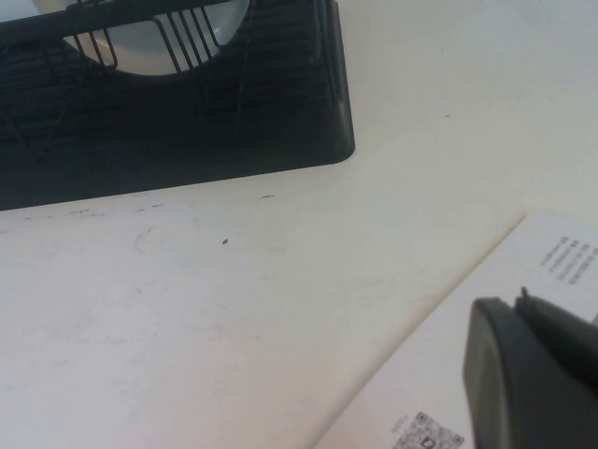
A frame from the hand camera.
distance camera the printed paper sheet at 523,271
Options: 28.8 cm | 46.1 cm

28.8 cm

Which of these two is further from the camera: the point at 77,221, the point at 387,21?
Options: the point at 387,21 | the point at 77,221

the point at 387,21

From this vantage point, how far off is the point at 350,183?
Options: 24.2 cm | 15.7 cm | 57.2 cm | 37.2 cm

37.2 cm

